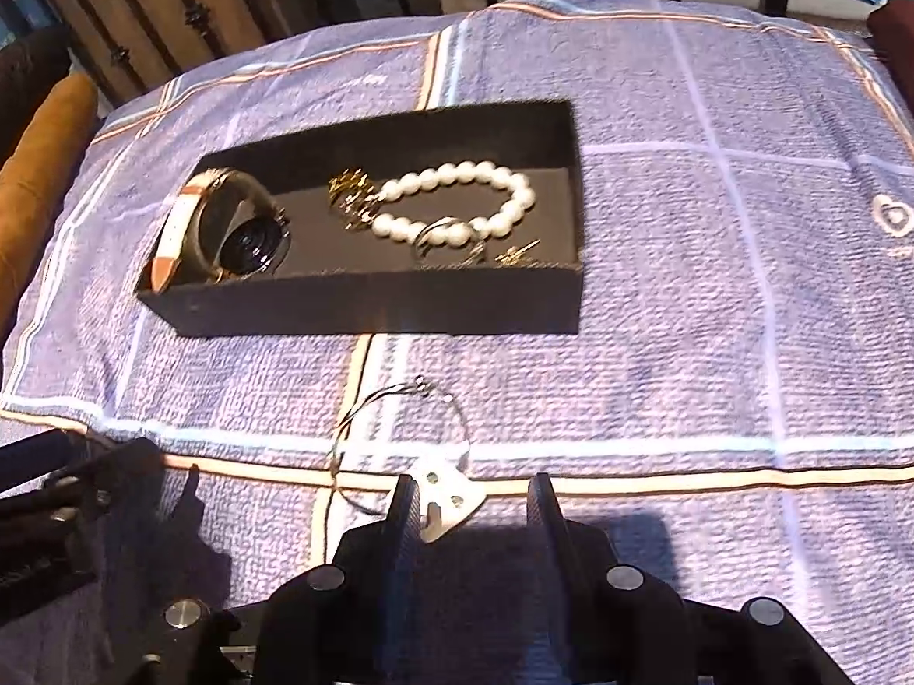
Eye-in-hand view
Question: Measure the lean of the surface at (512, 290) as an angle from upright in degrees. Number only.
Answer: 1

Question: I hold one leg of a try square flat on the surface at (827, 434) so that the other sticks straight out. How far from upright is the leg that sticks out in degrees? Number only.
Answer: 0

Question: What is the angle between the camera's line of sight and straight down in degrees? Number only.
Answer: 34

